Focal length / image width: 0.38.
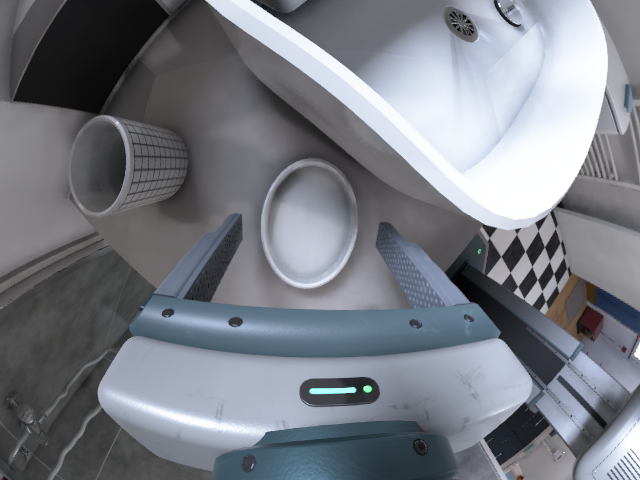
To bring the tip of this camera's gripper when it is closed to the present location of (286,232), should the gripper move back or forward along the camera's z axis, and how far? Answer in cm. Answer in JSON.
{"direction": "forward", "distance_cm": 3.2}

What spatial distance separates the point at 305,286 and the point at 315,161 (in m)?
0.123

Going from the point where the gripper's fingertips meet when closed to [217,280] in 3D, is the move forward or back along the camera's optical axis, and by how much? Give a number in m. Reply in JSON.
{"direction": "back", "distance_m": 0.071}

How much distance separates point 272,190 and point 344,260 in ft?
0.318

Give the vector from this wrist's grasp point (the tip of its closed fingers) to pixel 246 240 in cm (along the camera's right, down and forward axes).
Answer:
(-6.9, 0.9, 3.9)

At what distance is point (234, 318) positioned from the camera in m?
0.070

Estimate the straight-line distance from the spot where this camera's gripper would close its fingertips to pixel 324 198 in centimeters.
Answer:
4.3

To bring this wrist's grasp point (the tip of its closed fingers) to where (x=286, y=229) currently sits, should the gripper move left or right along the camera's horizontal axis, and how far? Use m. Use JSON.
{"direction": "left", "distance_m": 0.025}

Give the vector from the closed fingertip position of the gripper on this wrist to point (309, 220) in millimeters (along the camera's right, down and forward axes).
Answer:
(-2, -11, 30)

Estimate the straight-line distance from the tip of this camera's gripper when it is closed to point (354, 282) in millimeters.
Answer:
96

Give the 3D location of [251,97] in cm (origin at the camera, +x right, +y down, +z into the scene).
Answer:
(-6.8, -14.2, 20.7)

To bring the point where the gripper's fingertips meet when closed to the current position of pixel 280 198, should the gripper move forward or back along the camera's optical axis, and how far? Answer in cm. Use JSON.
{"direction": "forward", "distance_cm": 2.2}

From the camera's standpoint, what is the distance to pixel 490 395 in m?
0.044

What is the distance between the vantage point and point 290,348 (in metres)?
0.062

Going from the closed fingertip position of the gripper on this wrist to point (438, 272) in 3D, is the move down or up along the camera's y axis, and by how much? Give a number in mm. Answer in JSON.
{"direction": "down", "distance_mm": 27}

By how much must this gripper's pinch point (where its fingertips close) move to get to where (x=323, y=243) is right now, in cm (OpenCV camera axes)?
(1.1, 1.2, 3.8)

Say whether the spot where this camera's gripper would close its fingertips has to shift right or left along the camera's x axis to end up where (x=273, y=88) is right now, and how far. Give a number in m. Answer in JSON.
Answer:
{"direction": "left", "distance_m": 0.029}

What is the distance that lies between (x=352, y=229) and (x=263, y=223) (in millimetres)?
85

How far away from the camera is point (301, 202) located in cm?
23.3

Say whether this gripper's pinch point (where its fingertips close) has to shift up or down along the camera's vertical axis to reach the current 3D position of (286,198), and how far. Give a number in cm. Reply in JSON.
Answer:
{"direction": "up", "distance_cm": 3.2}
